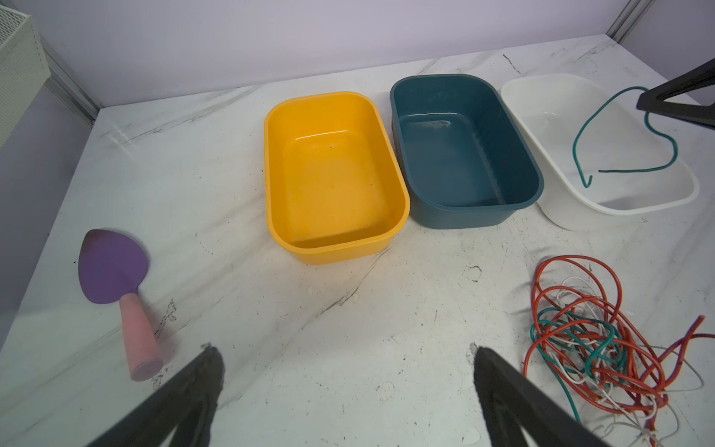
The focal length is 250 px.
Horizontally, the pink handle @ <145, 360> is offset from the gripper to the left.
The dark teal tub @ <470, 170> sits 371 millimeters from the gripper's fingertips.
The horizontal offset in the image from the tool tip to the yellow tub @ <336, 191> is 18 millimeters left.
In the pointing direction, the distance still to close between the jaws and the pink handle @ <145, 360> is 98 millimeters.
The yellow tub @ <336, 191> lies ahead of the gripper tips, along the gripper axis, by 289 millimeters.
